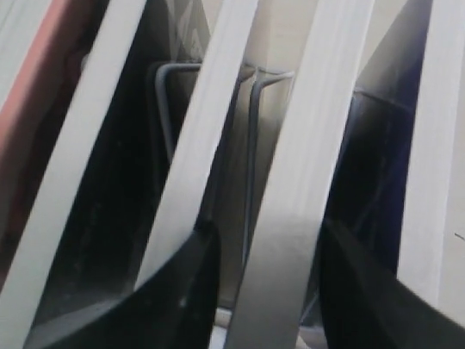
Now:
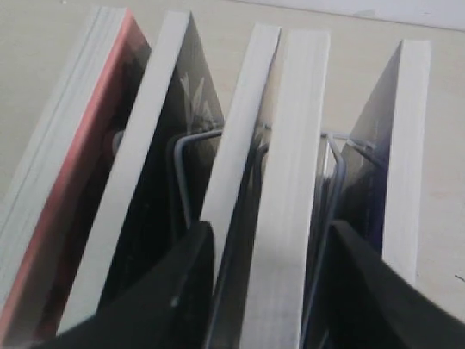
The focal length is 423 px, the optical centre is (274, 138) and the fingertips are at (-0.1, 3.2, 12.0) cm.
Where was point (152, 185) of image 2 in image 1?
[126, 119]
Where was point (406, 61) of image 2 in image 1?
out of view
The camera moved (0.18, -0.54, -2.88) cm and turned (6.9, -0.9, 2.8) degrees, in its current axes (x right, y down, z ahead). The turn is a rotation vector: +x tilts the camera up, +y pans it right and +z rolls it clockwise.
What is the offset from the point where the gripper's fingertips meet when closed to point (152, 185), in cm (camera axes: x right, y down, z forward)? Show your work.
In image 1: (126, 119)
Lens distortion: small
With the camera's turn undone = (126, 119) rotated by (-6.9, 0.9, -2.8) degrees = (134, 177)
Parallax in x = 134 - 152 = -18 px
Pixels from centre = 134 - 274 = -140 px
Depth = (focal length * move right - pixels from centre * move ahead) / parallax = (423 * 0.18 - (-140) * (-2.88)) / (-18) = (76.14 - 403.2) / (-18) = -327.06 / (-18) = 18.2 cm
Right of the camera = (x - centre x) * depth / focal length = (152 - 274) * 18.2 / 423 = -5.2 cm
Down from the camera = (y - centre y) * depth / focal length = (185 - 138) * 18.2 / 423 = 2.0 cm
From the fingertips = (right, down, depth) - fingertips = (-5.2, 2.0, 18.2) - (-0.1, 3.2, 12.0) = (-5.1, -1.2, 6.2) cm
Between the fingers? no
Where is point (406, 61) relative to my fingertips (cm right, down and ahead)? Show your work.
In image 1: out of view, so can't triangulate
Estimated depth ~ 17.0 cm
Right of the camera = (x - centre x) * depth / focal length = (406 - 274) * 17.0 / 423 = 5.3 cm
Down from the camera = (y - centre y) * depth / focal length = (61 - 138) * 17.0 / 423 = -3.1 cm
From the fingertips = (right, down, depth) - fingertips = (5.3, -3.1, 17.0) - (-0.1, 3.2, 12.0) = (5.4, -6.3, 5.0) cm
Between the fingers? no
